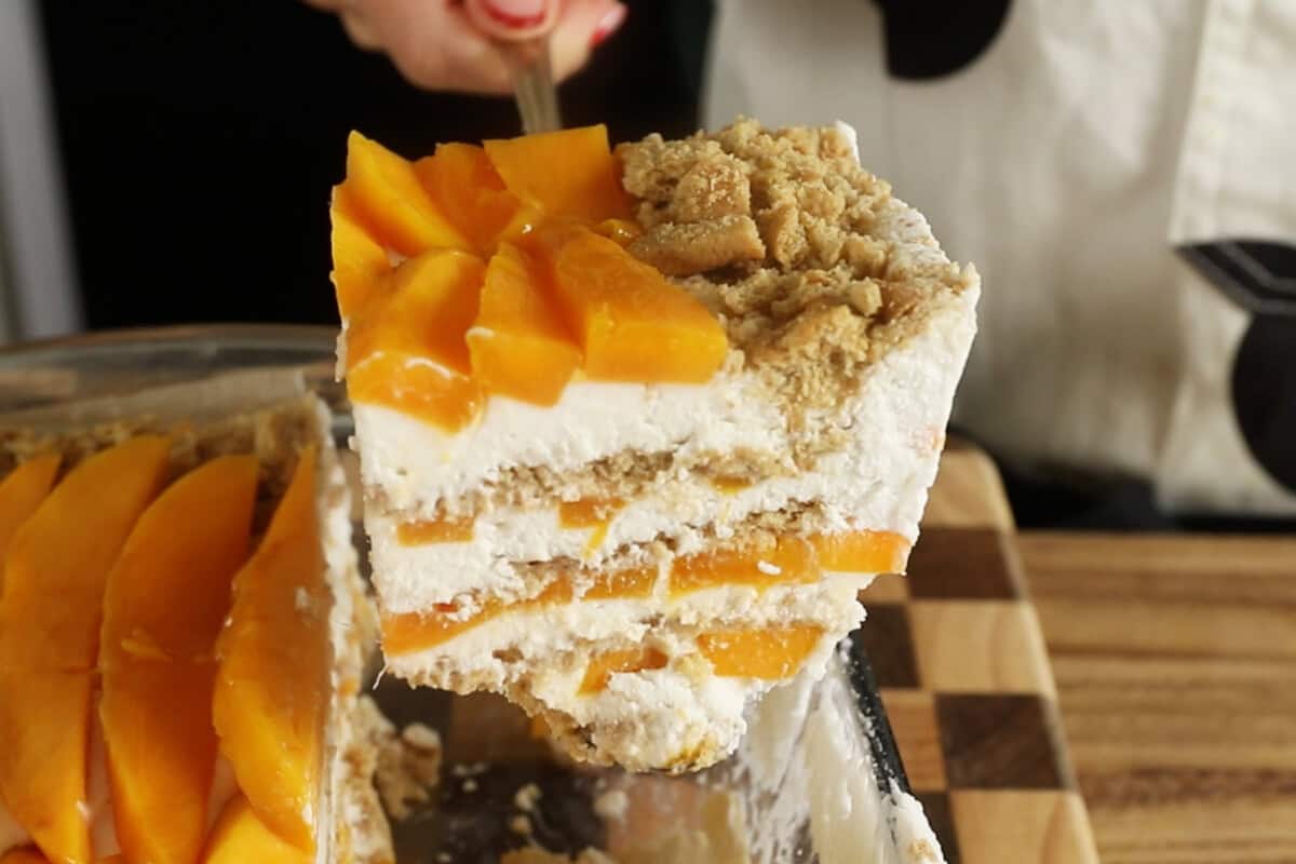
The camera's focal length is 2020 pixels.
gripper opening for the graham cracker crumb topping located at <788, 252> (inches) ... 1.4
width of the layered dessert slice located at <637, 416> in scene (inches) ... 3.8
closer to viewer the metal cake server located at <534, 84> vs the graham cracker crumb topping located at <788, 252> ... graham cracker crumb topping
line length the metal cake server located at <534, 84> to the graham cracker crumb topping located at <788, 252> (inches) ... 3.1
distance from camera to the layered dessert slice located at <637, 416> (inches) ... 11.8
